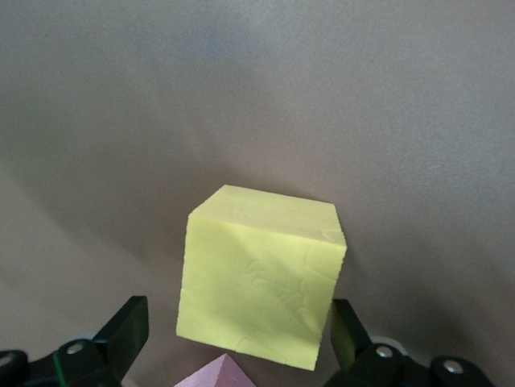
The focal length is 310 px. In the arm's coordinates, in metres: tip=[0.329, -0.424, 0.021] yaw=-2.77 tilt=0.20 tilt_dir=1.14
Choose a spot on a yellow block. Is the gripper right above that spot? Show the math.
Yellow block: at (261, 275)
Spot straight below the gripper: (240, 315)
Error right in the image ≈ 0.016 m
Error up in the image ≈ 0.038 m
Image right, in the arm's axes = (cos(yaw), sin(yaw)) = (cos(-2.77), sin(-2.77)) = (-0.932, -0.363)
Image up, in the arm's axes = (-sin(yaw), cos(yaw)) = (0.363, -0.932)
Move = error right * image right + error up * image up = 0.016 * (-0.932, -0.363) + 0.038 * (0.363, -0.932) = (-0.001, -0.041) m
Target = tip + move = (0.329, -0.424) + (-0.001, -0.041) = (0.328, -0.465) m
Length of the move = sqrt((-0.001)^2 + (-0.041)^2) = 0.041 m
Lined up (within 0.02 m)? 0.041 >= 0.02, so no
